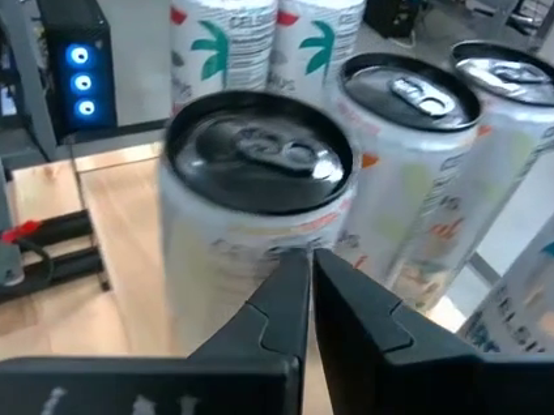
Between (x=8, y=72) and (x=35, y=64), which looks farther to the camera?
(x=8, y=72)

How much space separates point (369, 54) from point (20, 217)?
0.434 m

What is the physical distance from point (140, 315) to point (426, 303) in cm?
16.8

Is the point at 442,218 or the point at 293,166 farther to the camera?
the point at 442,218

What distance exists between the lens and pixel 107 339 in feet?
1.245

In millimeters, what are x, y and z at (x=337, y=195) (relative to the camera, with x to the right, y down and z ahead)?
(16, -3, 112)

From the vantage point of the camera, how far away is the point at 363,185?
153 mm

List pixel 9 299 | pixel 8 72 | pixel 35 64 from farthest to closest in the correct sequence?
1. pixel 8 72
2. pixel 35 64
3. pixel 9 299

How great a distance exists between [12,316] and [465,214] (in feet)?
1.269

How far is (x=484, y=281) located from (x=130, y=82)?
1908mm

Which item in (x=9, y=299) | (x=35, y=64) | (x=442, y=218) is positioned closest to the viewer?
(x=442, y=218)

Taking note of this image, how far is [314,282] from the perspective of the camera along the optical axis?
95 mm

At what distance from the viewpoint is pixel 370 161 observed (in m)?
0.146

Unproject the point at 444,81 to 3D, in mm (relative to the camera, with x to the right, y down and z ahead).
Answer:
(65, -49, 162)

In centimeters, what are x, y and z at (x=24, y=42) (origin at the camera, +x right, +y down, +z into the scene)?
(-69.7, -45.6, 115.1)

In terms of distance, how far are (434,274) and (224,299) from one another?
0.498ft

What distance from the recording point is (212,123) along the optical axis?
12.3cm

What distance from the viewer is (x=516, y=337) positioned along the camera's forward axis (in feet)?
0.493

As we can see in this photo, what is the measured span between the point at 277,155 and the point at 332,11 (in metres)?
0.144

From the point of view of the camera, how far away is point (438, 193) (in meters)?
0.157

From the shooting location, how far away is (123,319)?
0.243 meters

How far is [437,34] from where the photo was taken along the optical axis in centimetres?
326.8

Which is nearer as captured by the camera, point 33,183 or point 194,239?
point 194,239
